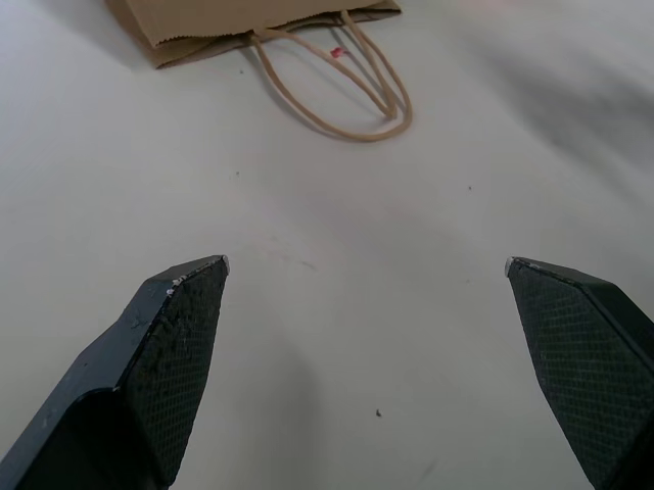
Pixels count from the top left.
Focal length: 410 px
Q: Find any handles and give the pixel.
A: <342, 87>
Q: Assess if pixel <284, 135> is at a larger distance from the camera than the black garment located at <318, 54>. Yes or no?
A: No black garment in view, so I can't say.
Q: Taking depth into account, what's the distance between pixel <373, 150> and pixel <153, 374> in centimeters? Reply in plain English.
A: That's roughly 17.6 centimetres.
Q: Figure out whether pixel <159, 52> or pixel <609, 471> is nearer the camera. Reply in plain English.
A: Pixel <609, 471> is closer.
